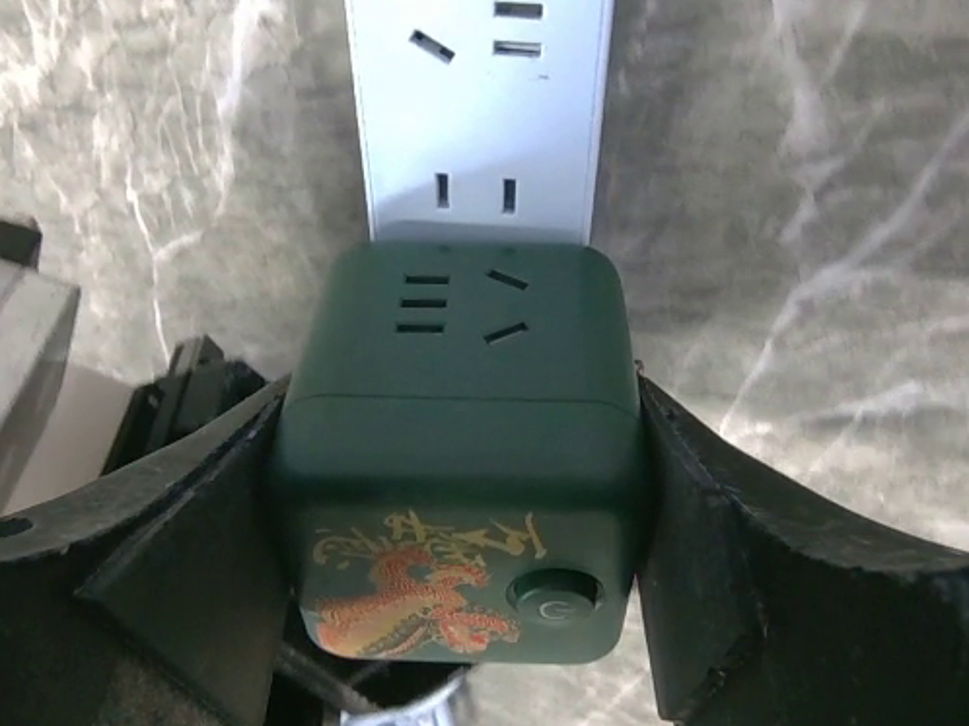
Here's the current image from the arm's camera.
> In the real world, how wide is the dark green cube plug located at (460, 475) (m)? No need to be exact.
About 0.05 meters
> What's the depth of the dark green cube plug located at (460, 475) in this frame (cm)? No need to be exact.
About 11 centimeters
